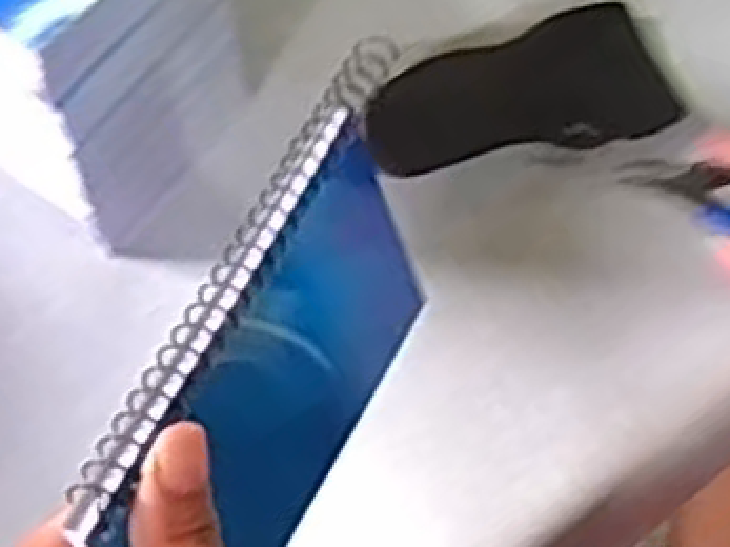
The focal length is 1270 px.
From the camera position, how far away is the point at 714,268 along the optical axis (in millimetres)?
420

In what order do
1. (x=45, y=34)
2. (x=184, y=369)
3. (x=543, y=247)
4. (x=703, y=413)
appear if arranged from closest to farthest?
(x=184, y=369) → (x=45, y=34) → (x=703, y=413) → (x=543, y=247)

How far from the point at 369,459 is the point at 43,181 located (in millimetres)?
150

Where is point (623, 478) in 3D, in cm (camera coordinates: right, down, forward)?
(8.5, 6.7, 41.2)

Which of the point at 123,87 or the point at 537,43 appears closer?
the point at 123,87

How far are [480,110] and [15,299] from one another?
0.596 ft

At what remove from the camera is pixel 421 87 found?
48.9cm

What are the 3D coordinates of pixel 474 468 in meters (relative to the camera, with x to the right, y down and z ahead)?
(0.037, 0.065, 0.427)

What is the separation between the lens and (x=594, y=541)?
411mm

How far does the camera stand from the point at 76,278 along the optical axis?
468mm

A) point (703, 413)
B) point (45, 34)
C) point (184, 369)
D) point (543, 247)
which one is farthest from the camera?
point (543, 247)

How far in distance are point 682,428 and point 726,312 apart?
0.136ft

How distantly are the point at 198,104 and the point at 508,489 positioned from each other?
0.591 feet

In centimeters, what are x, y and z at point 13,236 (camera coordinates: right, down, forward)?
(-12.5, -1.3, 47.6)

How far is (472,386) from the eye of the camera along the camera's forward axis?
1.448 feet

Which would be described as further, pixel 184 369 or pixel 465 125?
pixel 465 125

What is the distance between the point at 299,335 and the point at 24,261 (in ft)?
0.586

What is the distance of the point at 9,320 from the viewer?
46.4 centimetres

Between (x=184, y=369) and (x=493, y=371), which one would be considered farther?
(x=493, y=371)

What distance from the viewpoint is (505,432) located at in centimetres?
43.1

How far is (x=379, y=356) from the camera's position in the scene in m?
0.367

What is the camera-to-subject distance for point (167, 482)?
27.7 cm

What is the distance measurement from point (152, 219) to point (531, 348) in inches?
5.84
